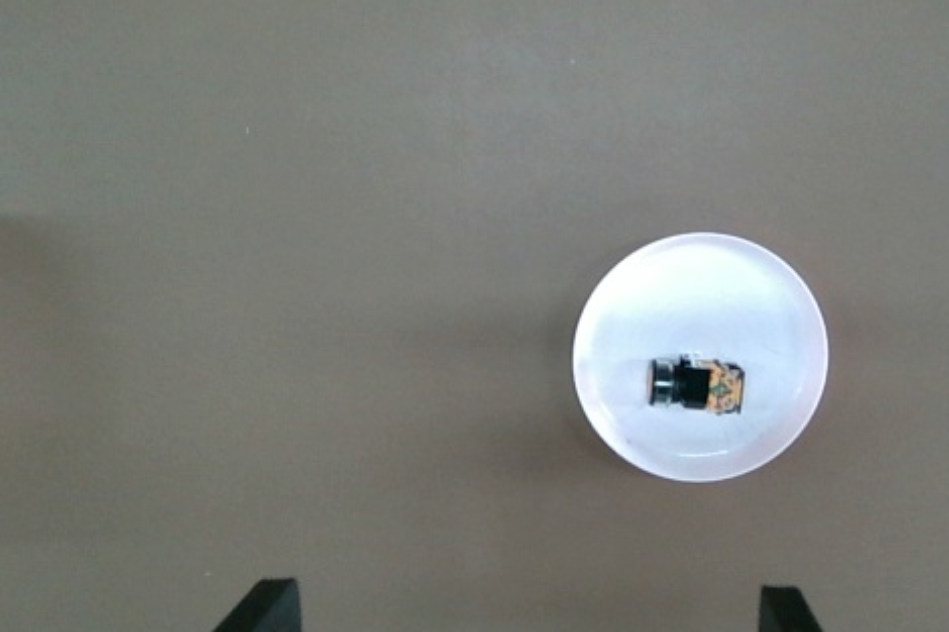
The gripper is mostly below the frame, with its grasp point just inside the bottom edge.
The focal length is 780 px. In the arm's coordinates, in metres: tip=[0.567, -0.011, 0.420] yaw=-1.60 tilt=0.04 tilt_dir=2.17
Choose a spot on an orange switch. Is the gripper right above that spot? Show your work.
Orange switch: at (697, 382)
Where the gripper would land: (584, 325)
Gap right in the picture ≈ 0.082 m
Gap up in the picture ≈ -0.045 m
Picture right, in the arm's axes = (cos(yaw), sin(yaw)) = (cos(-1.60), sin(-1.60)) = (-0.029, -1.000)
Picture up, in the arm's axes = (-sin(yaw), cos(yaw)) = (1.000, -0.029)
Move = gap right × picture right + gap up × picture up = 0.082 × (-0.029, -1.000) + (-0.045) × (1.000, -0.029) = (-0.047, -0.081) m
Target = tip + move = (0.567, -0.011) + (-0.047, -0.081) = (0.520, -0.092) m
Length of the move = √((-0.047)² + (-0.081)²) = 0.094 m
Lined up (within 0.02 m)? 0.094 ≥ 0.02, so no
